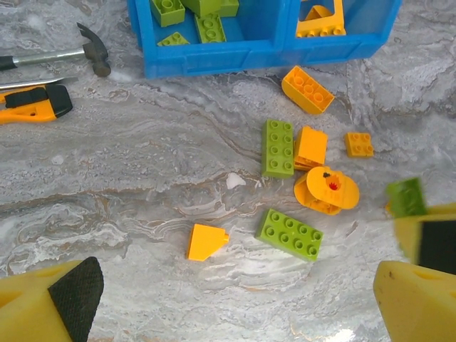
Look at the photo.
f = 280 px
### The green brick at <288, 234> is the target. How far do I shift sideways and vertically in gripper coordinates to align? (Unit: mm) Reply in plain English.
In the tool frame, pointing the fingers straight at the green brick at <288, 234> calls for a shift of 55 mm right and 108 mm down.

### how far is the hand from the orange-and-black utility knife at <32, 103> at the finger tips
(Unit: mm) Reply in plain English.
Distance is 284 mm.

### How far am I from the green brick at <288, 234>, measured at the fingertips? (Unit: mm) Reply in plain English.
I estimate 202 mm.

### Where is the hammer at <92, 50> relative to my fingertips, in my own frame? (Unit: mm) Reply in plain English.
Roughly 156 mm left, 61 mm up and 261 mm forward.

